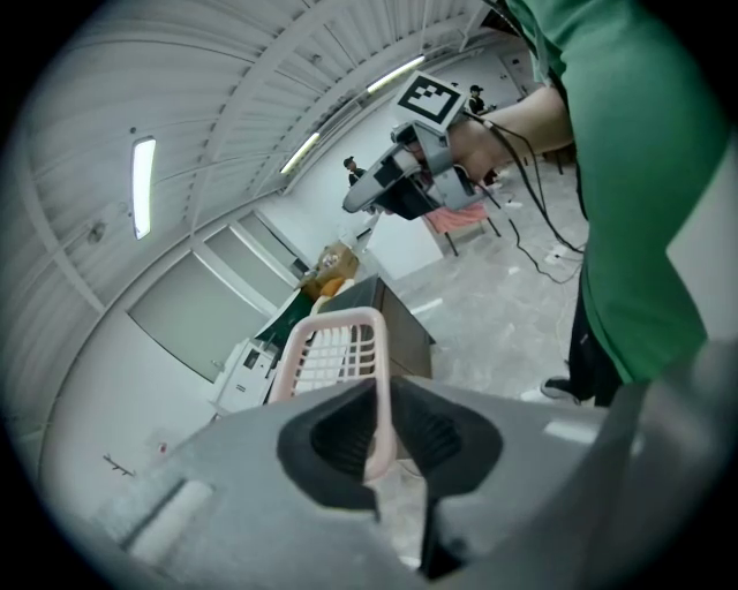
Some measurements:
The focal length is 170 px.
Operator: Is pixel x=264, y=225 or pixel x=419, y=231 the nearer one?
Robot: pixel x=419, y=231
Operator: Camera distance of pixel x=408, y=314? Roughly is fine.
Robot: 1.1 m
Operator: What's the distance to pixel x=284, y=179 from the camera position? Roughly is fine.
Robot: 4.3 m
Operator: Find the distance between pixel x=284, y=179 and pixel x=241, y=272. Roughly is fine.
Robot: 3.3 m
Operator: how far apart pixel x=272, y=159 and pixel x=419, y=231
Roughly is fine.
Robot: 3.4 m
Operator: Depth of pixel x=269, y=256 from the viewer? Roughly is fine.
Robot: 3.6 m
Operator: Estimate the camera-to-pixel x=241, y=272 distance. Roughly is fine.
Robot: 3.0 m
